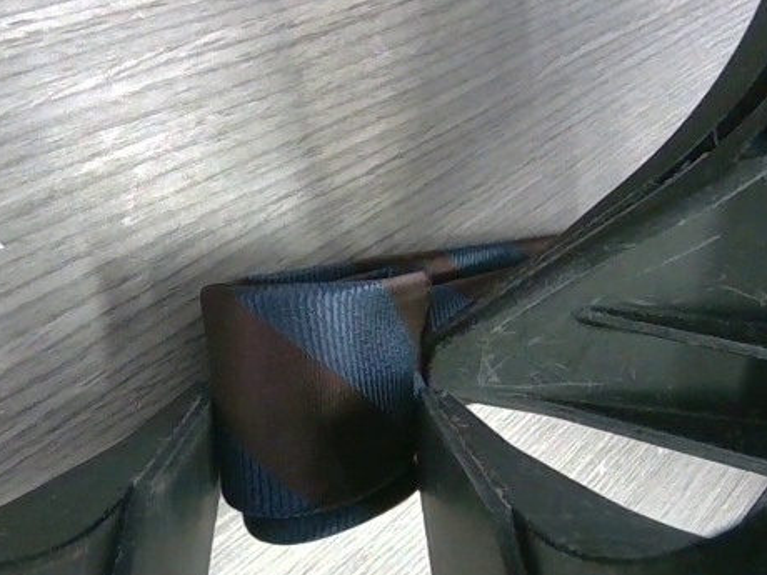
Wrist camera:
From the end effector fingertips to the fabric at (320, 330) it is 2.8 cm.
